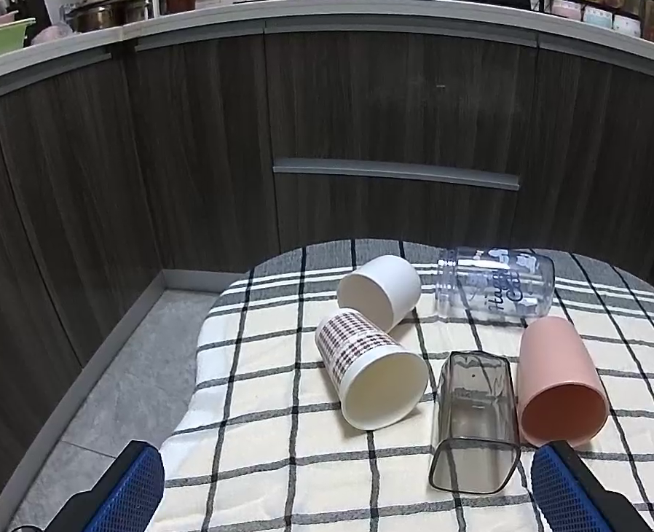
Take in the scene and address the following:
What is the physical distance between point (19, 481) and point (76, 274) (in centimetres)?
48.9

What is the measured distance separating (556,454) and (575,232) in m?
1.081

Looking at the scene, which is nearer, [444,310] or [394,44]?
[444,310]

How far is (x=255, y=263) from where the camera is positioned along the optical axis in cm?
125.3

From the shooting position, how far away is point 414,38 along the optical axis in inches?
33.88

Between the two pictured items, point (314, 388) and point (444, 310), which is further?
point (444, 310)

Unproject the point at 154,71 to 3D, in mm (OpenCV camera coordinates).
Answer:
(-434, -501, 998)

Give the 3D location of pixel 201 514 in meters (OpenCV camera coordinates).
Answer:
(-0.093, 0.175, 0.276)

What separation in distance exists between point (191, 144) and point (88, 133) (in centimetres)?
27.5

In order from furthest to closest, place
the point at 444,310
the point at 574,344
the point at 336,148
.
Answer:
the point at 336,148, the point at 444,310, the point at 574,344

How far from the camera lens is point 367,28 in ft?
2.846

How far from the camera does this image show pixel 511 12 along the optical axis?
29.93 inches

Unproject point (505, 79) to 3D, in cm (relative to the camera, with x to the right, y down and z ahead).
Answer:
(37.9, -41.7, 86.4)

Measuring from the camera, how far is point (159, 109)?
1053mm

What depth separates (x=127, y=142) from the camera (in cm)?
107.2

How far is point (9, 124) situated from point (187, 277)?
0.757 metres

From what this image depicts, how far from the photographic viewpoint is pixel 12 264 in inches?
28.27

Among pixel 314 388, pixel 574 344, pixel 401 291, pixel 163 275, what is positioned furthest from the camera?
pixel 163 275

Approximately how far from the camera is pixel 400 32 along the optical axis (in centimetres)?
85.8

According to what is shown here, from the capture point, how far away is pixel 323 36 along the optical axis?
89.6cm

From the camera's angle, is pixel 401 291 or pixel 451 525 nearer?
pixel 451 525

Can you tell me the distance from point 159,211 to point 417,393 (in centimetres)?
107.1

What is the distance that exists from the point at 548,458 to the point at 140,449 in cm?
9.9
